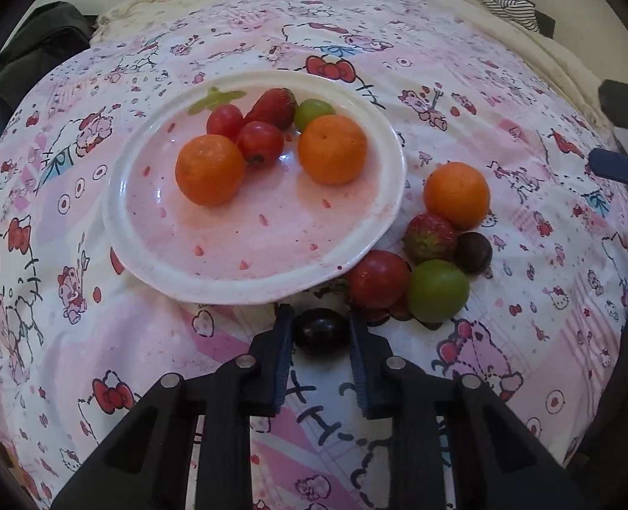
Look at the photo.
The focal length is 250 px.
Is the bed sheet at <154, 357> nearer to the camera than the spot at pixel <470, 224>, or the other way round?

The bed sheet at <154, 357> is closer.

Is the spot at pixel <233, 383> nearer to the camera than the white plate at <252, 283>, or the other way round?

The spot at pixel <233, 383> is closer.

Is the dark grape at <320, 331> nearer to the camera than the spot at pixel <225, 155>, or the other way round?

The dark grape at <320, 331> is closer.

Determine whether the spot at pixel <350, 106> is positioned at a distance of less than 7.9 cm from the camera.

no

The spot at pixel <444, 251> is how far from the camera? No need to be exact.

12 cm from the camera.

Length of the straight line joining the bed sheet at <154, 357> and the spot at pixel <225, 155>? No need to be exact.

Roughly 11 cm in a straight line.

